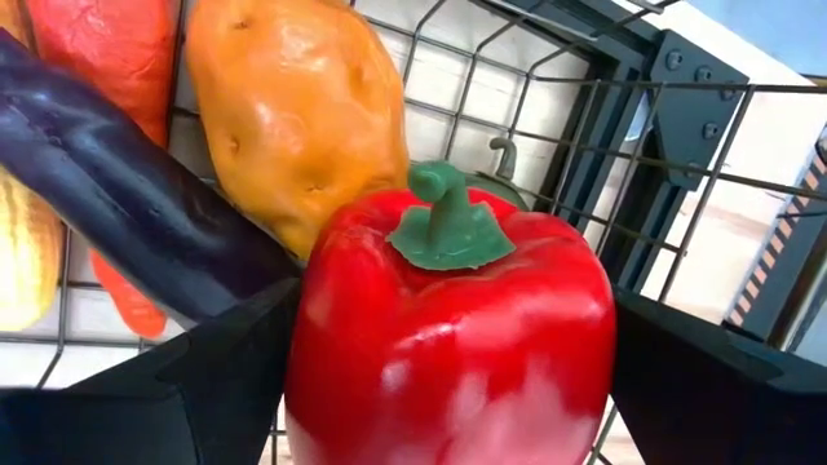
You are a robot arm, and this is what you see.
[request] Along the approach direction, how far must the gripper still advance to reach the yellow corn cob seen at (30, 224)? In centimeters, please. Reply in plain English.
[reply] Moving straight along its axis, the tool tip reaches the level of the yellow corn cob seen at (30, 224) after 2.9 cm.
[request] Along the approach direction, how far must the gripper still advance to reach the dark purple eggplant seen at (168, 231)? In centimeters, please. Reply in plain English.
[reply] Moving straight along its axis, the tool tip reaches the level of the dark purple eggplant seen at (168, 231) after 1.9 cm.
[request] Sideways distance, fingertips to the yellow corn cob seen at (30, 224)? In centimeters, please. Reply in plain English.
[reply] For the fingers to line up with the yellow corn cob seen at (30, 224), the hand should shift 13.2 cm left.
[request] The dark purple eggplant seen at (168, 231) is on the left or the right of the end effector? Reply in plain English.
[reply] To grasp the dark purple eggplant seen at (168, 231), the jaws have to slide left.
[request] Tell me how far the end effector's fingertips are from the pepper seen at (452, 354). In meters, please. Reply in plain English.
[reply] The Euclidean distance from the gripper fingertips to the pepper seen at (452, 354) is 0.040 m.
